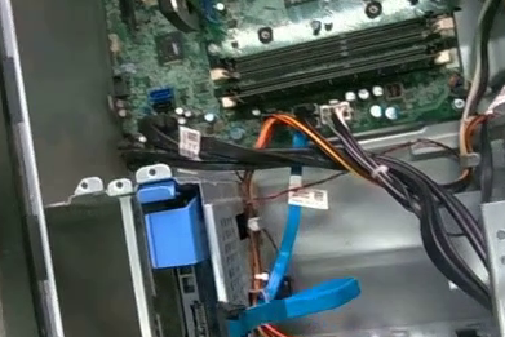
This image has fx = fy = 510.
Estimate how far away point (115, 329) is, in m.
0.335
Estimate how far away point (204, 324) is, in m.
0.246
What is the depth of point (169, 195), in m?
0.234
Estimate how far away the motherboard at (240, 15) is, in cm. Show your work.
Real size ≈ 25.0 cm
Endpoints: (106, 15), (452, 15)
Size in pixels = 452 − 106 = 346 px
Depth = focal length × real size / size in pixels = 510 × 25.0 / 346 = 36.8 cm
